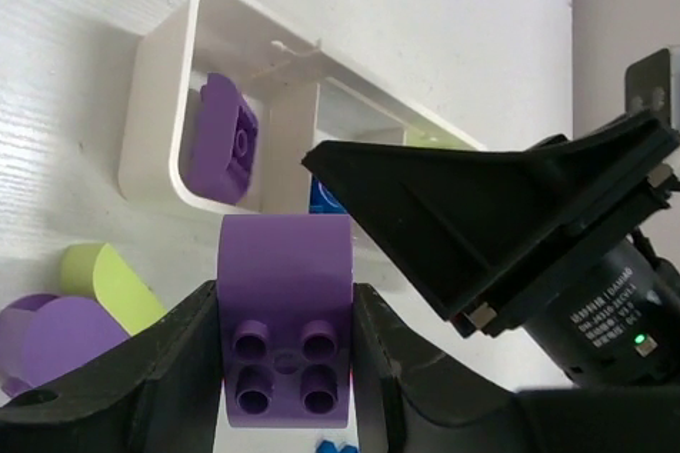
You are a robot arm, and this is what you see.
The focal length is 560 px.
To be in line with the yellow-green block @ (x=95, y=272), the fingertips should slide 8 centimetres to the left.
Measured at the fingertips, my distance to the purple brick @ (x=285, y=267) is 2 centimetres.
